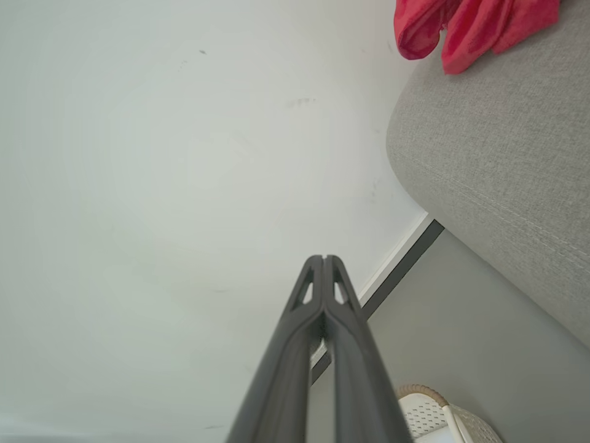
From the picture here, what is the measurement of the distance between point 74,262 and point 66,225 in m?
0.08

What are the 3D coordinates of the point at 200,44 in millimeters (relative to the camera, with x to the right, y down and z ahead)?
(-147, -276, 501)

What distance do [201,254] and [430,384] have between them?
536mm

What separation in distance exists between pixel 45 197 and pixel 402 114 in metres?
0.62

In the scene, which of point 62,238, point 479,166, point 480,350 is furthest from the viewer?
point 62,238

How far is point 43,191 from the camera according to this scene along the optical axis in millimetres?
566

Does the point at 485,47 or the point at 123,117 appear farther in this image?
the point at 123,117

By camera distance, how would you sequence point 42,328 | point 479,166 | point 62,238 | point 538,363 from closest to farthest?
point 479,166, point 538,363, point 62,238, point 42,328

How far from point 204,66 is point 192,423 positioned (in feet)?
3.11

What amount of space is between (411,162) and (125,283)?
0.62 meters

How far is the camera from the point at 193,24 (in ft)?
1.60

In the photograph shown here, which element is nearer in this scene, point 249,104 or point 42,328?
point 249,104

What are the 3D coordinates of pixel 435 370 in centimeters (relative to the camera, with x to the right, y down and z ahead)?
(27.4, 29.2, 53.9)

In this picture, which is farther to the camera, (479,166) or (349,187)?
(349,187)

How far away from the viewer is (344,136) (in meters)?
0.58

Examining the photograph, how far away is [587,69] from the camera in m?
0.16

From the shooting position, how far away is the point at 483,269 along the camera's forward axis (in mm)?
546

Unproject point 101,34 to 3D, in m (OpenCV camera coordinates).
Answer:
(-0.289, -0.279, 0.483)

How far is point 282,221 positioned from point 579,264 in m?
0.53

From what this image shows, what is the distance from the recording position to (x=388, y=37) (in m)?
0.52

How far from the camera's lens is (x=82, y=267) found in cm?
63.6

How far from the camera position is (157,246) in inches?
24.94

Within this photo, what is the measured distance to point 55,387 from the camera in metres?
0.76
